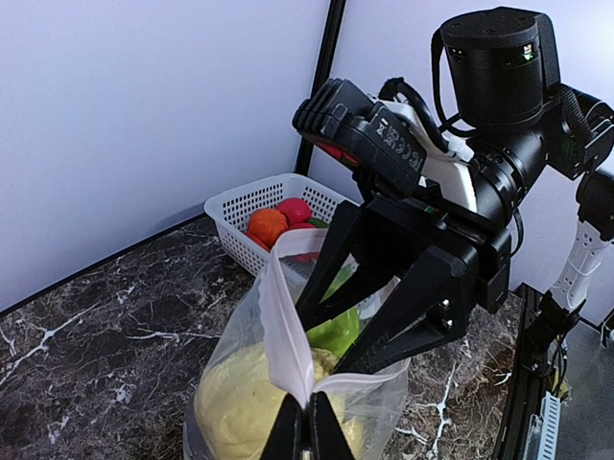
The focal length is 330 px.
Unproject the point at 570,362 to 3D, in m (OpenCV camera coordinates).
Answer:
(0.589, 0.284, 0.503)

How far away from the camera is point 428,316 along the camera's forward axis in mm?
166

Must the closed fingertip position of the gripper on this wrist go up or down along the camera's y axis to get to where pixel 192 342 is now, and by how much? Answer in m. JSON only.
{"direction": "down", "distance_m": 0.108}

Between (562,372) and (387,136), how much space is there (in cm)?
69.4

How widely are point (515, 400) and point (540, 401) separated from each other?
6.4cm

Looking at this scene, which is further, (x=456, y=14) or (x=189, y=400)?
(x=456, y=14)

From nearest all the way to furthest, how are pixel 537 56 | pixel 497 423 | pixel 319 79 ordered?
pixel 537 56
pixel 497 423
pixel 319 79

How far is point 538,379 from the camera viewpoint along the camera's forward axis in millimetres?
466

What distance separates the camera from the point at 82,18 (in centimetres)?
32.9

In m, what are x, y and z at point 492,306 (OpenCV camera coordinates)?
(0.105, 0.041, 0.155)

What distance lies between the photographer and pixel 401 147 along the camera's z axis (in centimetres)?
12.3

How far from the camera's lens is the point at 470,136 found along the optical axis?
0.610ft

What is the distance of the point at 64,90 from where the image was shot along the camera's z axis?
0.367 meters

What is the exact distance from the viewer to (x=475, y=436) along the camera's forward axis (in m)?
0.372

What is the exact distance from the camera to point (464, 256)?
0.131m

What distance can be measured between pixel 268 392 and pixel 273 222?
50.4 centimetres

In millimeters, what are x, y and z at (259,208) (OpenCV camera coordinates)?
(-81, -48, 672)

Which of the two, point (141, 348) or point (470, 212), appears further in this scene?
point (141, 348)

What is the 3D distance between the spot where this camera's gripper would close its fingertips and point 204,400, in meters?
0.071

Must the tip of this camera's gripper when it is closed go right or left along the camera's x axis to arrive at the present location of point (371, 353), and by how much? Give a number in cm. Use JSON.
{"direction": "right", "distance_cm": 3.2}

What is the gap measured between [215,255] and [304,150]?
491 millimetres

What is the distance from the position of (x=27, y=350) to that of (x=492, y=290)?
1.825ft

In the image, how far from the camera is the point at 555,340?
0.541 meters

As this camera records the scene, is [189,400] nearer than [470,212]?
No

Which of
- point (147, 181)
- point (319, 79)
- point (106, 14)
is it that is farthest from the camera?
point (319, 79)

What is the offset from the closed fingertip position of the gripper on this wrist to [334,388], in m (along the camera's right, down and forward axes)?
(0.011, 0.004, 0.020)

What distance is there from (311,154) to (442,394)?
0.758 m
